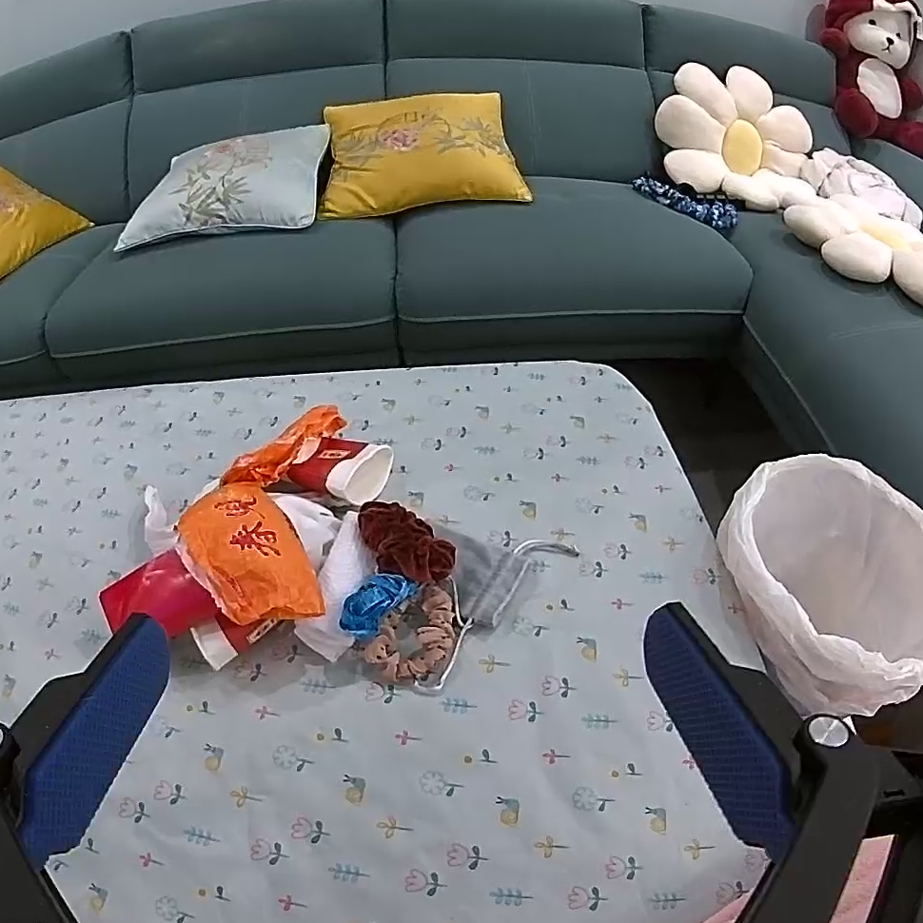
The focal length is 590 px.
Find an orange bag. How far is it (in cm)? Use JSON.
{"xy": [244, 545], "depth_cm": 38.8}
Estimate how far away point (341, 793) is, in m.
0.322
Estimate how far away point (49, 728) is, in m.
0.075
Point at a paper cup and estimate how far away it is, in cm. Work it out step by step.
Location: (343, 468)
Endpoints: (311, 456), (386, 480)
Size in pixels = √((386 - 311)² + (480 - 456)²) = 79 px
Physical size ≈ 6.9 cm
Distance from the camera = focal length · physical size / size in pixels = 590 · 6.9 / 79 = 51.5 cm
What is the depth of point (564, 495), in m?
0.503
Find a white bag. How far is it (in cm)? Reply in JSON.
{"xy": [846, 584], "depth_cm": 49.6}
